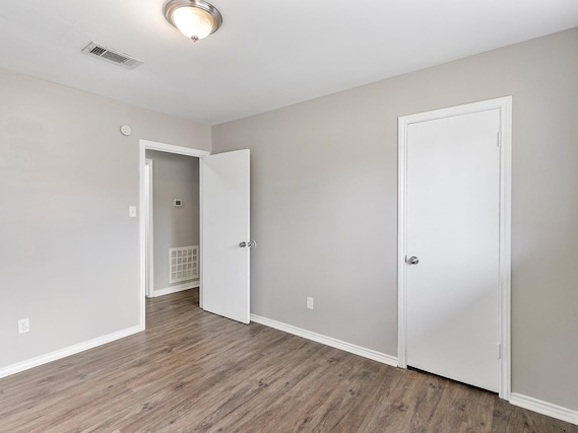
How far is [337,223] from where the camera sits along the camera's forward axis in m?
2.97

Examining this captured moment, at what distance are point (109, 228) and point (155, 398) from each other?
1.73m

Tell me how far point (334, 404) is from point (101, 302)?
2.40 m

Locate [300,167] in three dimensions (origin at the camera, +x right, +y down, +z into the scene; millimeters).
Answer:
(111, -514, 3233)

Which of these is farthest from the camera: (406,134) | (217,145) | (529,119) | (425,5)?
(217,145)

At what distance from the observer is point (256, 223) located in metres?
3.63

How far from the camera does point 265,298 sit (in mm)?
3573

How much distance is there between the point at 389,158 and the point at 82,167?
2839 millimetres

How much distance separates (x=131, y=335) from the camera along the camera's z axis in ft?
10.5

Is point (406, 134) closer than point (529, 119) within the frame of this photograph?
No

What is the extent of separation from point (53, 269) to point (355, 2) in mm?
3123

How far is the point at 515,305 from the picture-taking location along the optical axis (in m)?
2.17

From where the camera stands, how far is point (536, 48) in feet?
6.85

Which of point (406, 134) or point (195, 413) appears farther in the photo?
point (406, 134)

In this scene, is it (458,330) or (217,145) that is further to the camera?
(217,145)

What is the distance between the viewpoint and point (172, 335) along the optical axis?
320 cm

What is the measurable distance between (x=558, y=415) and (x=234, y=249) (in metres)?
3.00

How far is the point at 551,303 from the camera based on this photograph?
206 centimetres

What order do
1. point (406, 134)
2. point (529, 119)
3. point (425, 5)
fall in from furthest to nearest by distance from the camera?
point (406, 134) > point (529, 119) > point (425, 5)

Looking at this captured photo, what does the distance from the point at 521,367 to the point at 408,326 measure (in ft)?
2.43

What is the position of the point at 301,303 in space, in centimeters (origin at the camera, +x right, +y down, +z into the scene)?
(12, 93, 327)

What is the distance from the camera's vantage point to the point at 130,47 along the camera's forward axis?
2081 mm

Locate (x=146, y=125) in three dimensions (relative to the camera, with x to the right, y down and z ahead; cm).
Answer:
(-159, -102, 334)
